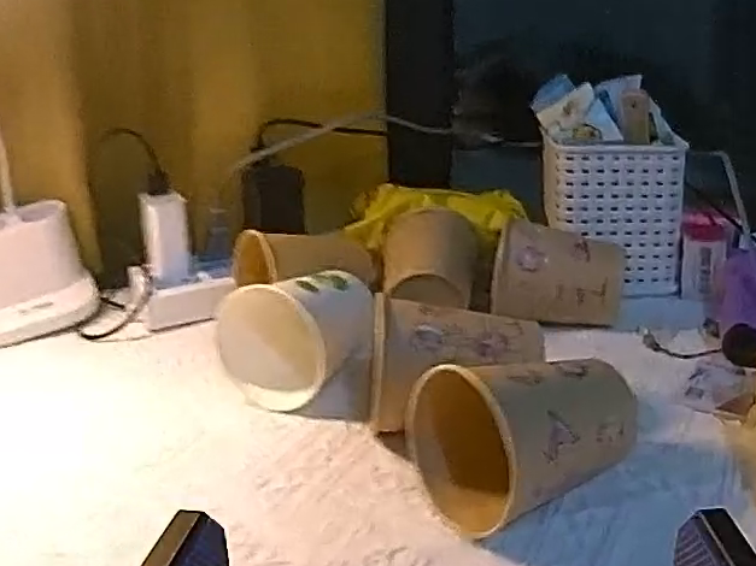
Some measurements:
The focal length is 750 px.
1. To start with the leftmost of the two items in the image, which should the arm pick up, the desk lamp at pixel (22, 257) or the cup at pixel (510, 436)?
The desk lamp.
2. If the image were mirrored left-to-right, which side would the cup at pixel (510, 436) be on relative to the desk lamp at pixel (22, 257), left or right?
Left.
